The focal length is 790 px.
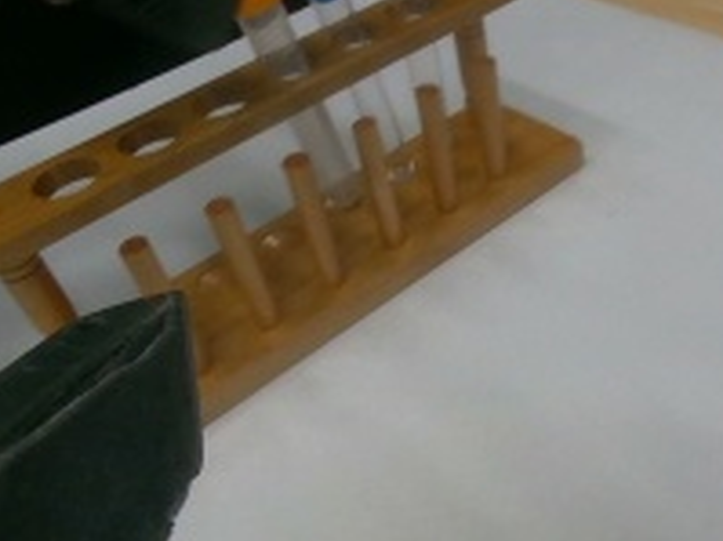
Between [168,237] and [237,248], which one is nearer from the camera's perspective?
[237,248]

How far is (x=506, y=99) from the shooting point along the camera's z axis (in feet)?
1.389

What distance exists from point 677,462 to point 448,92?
26.6 centimetres

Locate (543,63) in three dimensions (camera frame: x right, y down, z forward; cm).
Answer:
(10.5, -11.9, 44.4)

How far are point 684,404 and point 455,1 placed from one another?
0.187 metres

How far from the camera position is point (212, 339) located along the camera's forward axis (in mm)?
310

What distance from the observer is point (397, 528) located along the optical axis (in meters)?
0.248

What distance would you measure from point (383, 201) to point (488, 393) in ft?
0.283

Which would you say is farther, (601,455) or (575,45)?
(575,45)

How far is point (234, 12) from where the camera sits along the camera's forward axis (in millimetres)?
256

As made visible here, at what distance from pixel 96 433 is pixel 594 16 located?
0.468 meters

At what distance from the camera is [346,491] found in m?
0.263

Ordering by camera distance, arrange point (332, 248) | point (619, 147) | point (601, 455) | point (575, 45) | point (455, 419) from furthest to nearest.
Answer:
point (575, 45) > point (619, 147) > point (332, 248) > point (455, 419) > point (601, 455)

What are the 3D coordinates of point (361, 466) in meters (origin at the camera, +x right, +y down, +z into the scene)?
(0.001, 0.066, 0.269)

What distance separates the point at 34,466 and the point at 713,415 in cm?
23.4

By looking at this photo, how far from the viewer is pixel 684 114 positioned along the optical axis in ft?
1.241

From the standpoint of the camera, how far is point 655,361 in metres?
0.271

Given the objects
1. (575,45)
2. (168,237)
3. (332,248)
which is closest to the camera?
(332,248)

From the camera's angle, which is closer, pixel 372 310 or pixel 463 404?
pixel 463 404

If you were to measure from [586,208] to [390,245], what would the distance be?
0.091m

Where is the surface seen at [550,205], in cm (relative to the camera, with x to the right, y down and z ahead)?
(8.6, -3.0, 34.9)

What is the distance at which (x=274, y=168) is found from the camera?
0.423m

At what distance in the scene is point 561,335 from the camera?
0.954 ft
